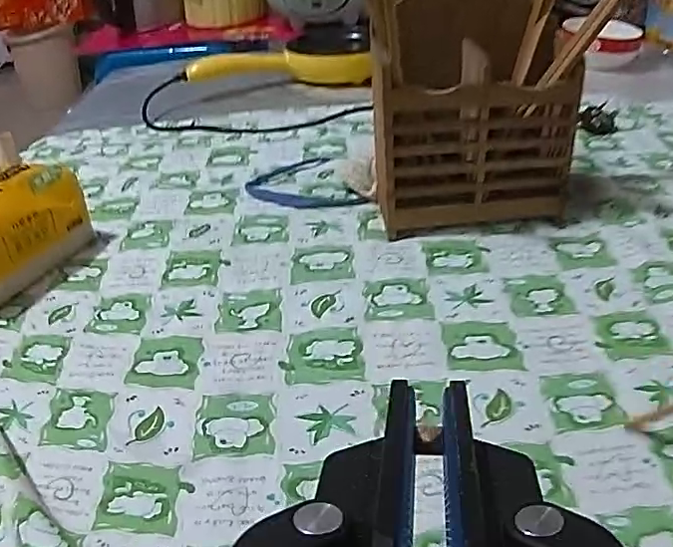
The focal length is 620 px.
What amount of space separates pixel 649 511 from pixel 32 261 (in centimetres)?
42.6

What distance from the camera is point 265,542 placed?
7.8cm

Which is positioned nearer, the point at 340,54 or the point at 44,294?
the point at 44,294

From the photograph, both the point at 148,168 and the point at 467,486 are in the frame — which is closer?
the point at 467,486

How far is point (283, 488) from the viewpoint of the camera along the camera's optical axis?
0.922 ft

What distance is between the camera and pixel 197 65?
73.8 centimetres

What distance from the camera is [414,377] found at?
337 millimetres

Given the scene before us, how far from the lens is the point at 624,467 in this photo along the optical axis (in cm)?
27.1

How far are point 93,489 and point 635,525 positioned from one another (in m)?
0.262

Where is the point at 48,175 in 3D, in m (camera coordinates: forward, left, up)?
(0.429, 0.223, 0.071)

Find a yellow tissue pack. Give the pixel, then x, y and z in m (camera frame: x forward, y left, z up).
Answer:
(13,236), at (0.399, 0.235, 0.024)

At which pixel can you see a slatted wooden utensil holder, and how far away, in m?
(477,156), 0.424 m

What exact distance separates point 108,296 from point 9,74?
2.373m

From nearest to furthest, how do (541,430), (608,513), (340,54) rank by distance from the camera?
1. (608,513)
2. (541,430)
3. (340,54)

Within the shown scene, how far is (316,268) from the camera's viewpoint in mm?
425

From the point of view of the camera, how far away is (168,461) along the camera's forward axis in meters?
0.296

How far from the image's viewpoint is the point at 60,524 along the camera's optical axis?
0.855 feet

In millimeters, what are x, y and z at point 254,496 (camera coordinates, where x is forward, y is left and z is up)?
(277, 41, -106)

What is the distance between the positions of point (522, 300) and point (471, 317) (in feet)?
0.131
